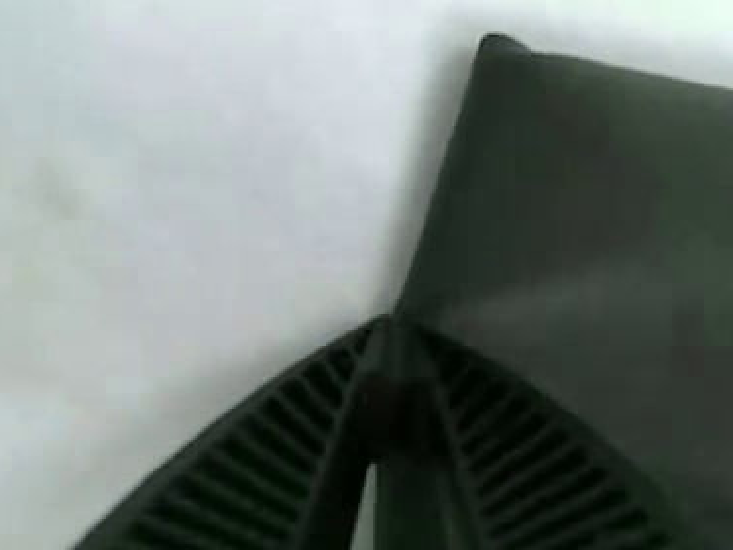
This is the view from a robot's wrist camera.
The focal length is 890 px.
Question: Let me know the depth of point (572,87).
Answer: Maybe 12.5 centimetres.

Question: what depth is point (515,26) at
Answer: 12.4 centimetres.

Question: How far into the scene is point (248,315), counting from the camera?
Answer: Maybe 13.2 centimetres.

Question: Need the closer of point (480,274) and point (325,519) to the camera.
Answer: Point (325,519) is nearer the lens.

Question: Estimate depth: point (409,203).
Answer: About 12.9 centimetres from the camera.

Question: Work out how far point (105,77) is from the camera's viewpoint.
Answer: The camera is 12.5 centimetres from point (105,77).

